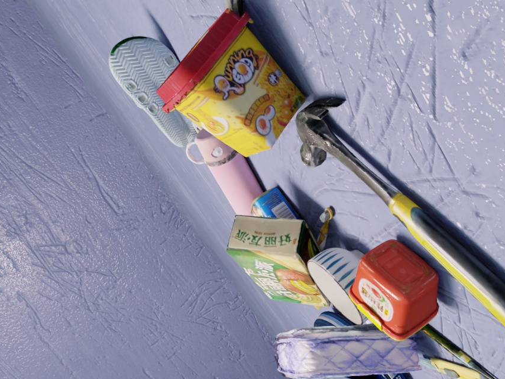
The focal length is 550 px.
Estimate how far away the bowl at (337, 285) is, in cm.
77.7
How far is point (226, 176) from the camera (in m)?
0.95
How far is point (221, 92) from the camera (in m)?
0.53
